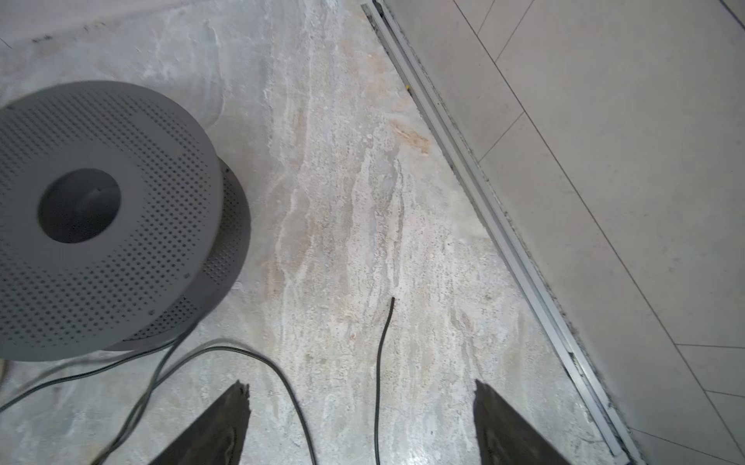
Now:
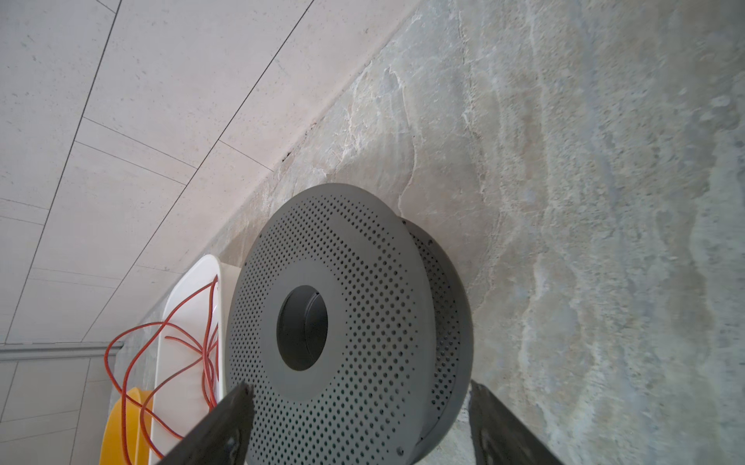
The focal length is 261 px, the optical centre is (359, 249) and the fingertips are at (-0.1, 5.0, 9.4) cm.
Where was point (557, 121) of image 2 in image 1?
[314, 119]
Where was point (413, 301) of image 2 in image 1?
[209, 203]
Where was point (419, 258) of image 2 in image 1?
[220, 175]
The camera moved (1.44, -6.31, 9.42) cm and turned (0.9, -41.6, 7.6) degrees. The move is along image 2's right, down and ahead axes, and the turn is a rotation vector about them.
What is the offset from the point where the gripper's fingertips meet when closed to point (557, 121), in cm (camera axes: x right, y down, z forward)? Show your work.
Same point in image 1: (314, 119)
Lens distortion: small
With the camera's turn undone = (314, 119) rotated by (-0.9, 41.6, -7.6) degrees = (499, 102)
Shift in x = 499 − 557 = -58 px
Pixels from centre = 499 − 359 = 140 px
Depth = (focal length × move right − pixels from centre × move ahead) ÷ shift = (261 × 1.44 − 140 × 9.42) ÷ (-58) = (375.84 − 1318.8) ÷ (-58) = -942.96 ÷ (-58) = 16.3 cm
Right of the camera ≈ 12.4 cm
Down from the camera ≈ -7.5 cm
From the fingertips = (right, down, depth) − fingertips = (12.4, -7.5, 16.3) − (-0.1, 5.0, 9.4) = (12.5, -12.5, 6.9) cm
Between the fingers? no
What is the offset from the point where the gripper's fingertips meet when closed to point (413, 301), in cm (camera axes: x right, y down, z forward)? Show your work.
Same point in image 1: (209, 203)
Lens distortion: small, but non-square pixels can throw off triangulation
Estimated depth ≈ 13.4 cm
Right of the camera ≈ 2.8 cm
Down from the camera ≈ 2.5 cm
From the fingertips = (right, down, depth) − fingertips = (2.8, 2.5, 13.4) − (-0.1, 5.0, 9.4) = (2.9, -2.5, 4.0) cm
Between the fingers? no
